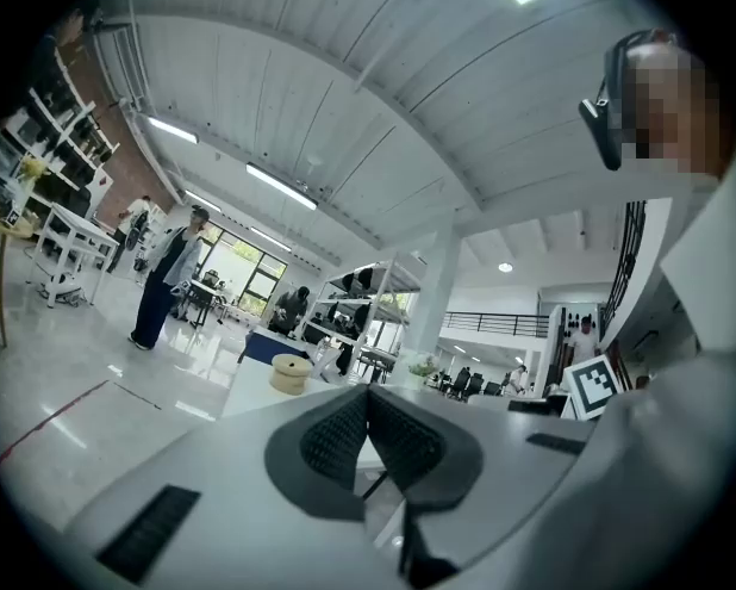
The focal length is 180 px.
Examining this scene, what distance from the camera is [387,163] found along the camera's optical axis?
5.746 ft

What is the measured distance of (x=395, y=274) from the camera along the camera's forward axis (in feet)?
6.37

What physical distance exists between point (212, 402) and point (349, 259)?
12.878 feet

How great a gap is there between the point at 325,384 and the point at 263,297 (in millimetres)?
4058

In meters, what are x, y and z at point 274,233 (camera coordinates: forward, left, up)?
(4.123, 2.379, 1.587)

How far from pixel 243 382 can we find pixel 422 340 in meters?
1.43

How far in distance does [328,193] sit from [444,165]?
1.83 metres

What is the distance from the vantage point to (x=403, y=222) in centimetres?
260.4

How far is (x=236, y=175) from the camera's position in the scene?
2.65 metres

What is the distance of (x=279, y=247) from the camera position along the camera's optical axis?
437.7cm

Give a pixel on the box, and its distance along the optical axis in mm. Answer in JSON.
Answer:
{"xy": [291, 373], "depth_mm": 563}

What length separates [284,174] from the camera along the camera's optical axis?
2.38 metres

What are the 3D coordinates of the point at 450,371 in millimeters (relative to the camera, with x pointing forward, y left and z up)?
(5537, -2817, -2589)

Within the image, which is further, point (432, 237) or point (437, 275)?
point (432, 237)

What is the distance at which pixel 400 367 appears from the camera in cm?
160.8

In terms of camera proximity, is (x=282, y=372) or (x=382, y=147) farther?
(x=382, y=147)

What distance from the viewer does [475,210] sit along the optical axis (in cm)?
166.4

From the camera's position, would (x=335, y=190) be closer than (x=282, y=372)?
No
